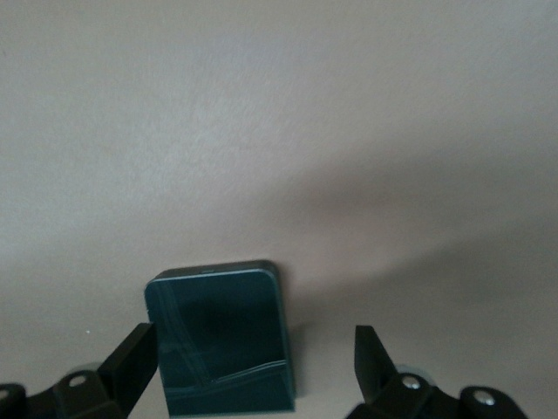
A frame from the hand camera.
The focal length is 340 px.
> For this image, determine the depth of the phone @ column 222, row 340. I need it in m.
About 0.178m from the camera.
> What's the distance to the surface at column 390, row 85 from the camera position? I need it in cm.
16.8cm from the camera.
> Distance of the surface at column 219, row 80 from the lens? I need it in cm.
It's roughly 17.6cm from the lens.
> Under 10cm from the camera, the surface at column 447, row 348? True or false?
false
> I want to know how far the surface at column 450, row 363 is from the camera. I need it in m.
Looks like 0.184m.
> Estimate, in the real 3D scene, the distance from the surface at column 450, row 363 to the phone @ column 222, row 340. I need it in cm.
The distance is about 12.5cm.
